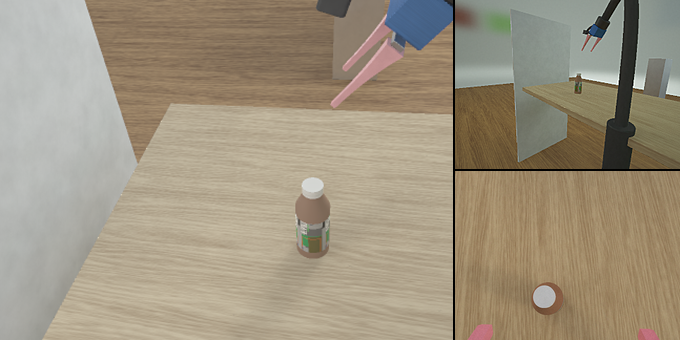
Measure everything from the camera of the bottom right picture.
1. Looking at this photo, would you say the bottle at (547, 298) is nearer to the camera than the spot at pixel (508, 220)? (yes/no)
yes
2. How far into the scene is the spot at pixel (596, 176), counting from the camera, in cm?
46.1
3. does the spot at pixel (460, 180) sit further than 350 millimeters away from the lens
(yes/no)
yes
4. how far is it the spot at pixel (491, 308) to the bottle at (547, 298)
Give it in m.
0.188
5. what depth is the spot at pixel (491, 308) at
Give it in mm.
365
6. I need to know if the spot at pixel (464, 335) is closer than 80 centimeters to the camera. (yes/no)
yes
